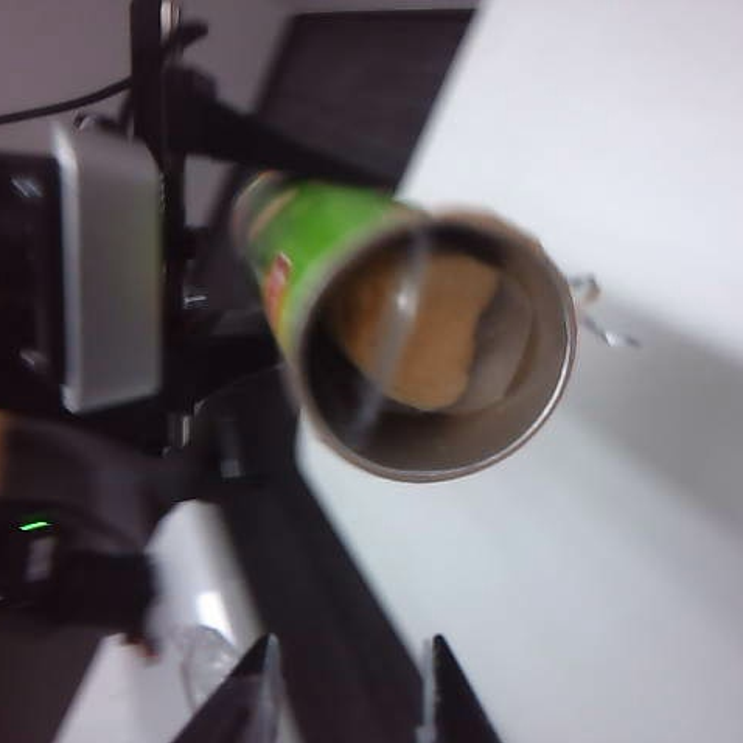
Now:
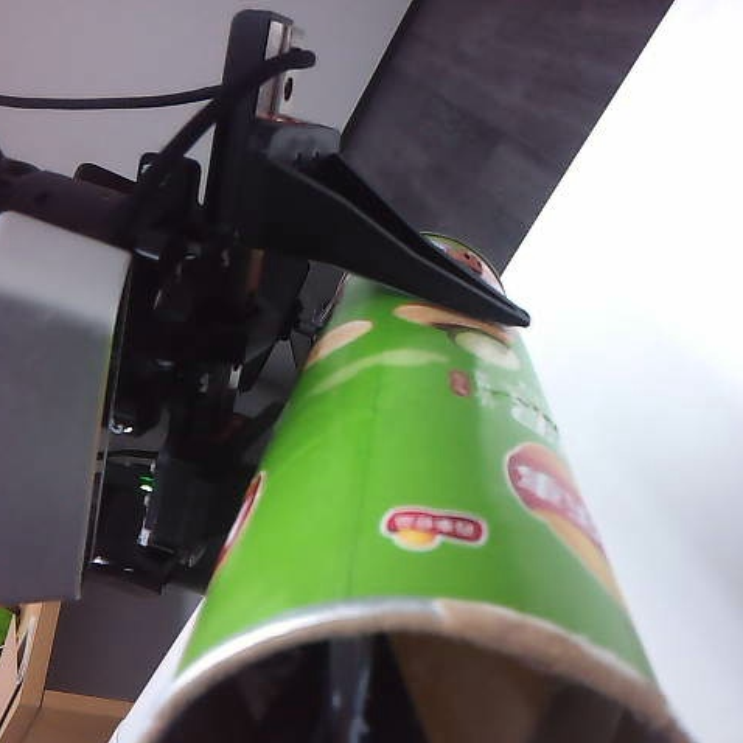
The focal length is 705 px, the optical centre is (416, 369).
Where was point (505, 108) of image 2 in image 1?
[374, 153]
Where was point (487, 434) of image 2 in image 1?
moved
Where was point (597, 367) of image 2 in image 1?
hidden
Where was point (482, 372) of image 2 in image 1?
moved
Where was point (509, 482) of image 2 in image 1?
moved
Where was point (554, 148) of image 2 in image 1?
hidden
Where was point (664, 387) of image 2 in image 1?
hidden
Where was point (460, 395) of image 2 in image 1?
moved
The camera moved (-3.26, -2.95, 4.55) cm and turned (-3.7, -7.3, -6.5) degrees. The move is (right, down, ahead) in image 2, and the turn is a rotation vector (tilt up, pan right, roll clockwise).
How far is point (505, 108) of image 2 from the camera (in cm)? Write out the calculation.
In image 1: (374, 153)
Lens distortion: small
Without the rotation = (374, 153) rotated by (3.7, 7.3, 6.5) degrees = (492, 103)
Parallax in x = 492 - 505 = -13 px
Pixels from centre = 492 - 416 = 76 px
Depth = (focal length * move right - pixels from centre * move ahead) / parallax = (705 * (-3.26) - 76 * 4.55) / (-13) = (-2298.3 - 345.8) / (-13) = -2644.1 / (-13) = 203.4 cm
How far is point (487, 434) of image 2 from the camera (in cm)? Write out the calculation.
In image 1: it moved, so can't triangulate
Depth ~ 12.1 cm
